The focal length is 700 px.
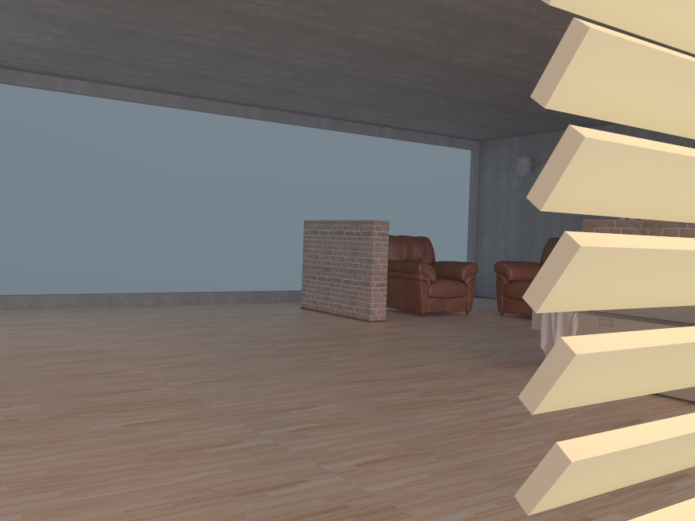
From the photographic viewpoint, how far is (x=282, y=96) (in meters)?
8.01

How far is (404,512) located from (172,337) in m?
3.90

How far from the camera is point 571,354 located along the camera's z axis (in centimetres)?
41

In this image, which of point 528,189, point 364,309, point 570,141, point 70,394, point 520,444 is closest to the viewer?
point 570,141

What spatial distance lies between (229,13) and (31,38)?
2.05 metres

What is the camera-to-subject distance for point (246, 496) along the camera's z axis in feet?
7.58

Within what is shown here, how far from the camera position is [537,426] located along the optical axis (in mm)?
3297

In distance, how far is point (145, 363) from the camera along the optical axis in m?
4.56

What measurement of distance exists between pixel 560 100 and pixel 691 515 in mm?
312

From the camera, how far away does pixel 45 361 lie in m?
4.53

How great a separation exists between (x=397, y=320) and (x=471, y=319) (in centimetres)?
90

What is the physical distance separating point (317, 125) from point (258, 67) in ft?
8.77

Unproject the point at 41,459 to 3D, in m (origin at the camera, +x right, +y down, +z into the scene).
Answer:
(-1.14, 0.74, 2.62)

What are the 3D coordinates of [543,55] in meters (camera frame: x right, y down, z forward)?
(1.66, -1.74, 5.84)

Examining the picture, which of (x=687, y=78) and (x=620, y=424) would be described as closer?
(x=687, y=78)

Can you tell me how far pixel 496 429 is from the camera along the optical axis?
322cm

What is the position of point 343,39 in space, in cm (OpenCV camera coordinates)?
(-3, -179, 562)

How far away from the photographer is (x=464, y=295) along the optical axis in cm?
820

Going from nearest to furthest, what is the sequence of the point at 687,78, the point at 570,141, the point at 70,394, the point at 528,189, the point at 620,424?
the point at 570,141
the point at 687,78
the point at 620,424
the point at 70,394
the point at 528,189

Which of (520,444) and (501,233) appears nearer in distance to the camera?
(520,444)

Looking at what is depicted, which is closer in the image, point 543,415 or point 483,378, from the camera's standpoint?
point 543,415

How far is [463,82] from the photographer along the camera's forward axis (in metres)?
6.97

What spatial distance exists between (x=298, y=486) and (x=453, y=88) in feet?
18.5
